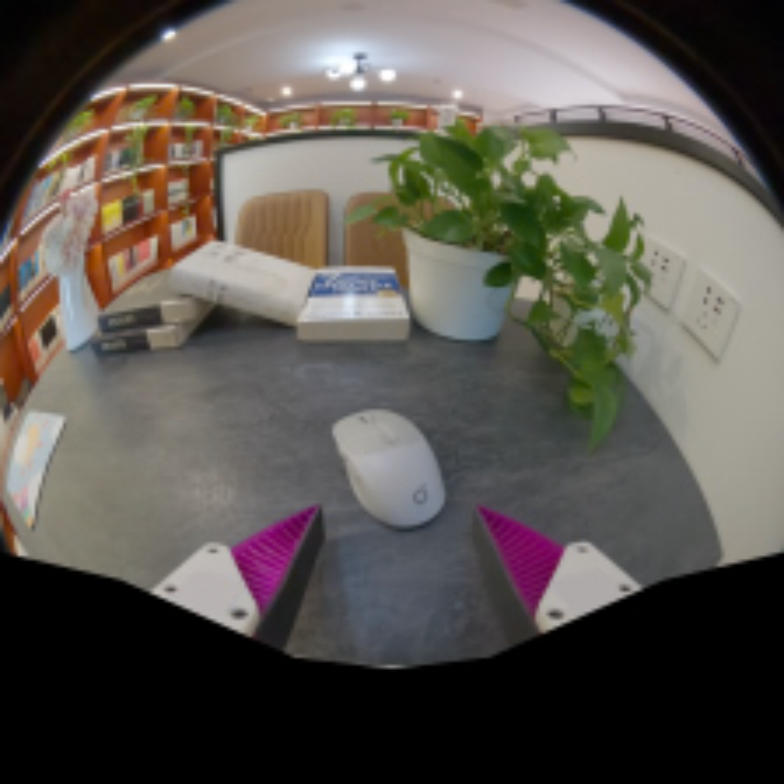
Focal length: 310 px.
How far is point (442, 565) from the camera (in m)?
0.18
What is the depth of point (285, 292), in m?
0.39
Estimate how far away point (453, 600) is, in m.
0.16
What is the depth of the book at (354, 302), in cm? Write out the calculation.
Physical span ~ 13.4 cm
Opposite edges: (304, 305), (402, 301)
Apparent span = sqrt((402 - 304)**2 + (305 - 301)**2) = 98 px
Distance from the camera = focal length * physical span / apparent span = 310 * 13.4 / 98 = 42.4 cm
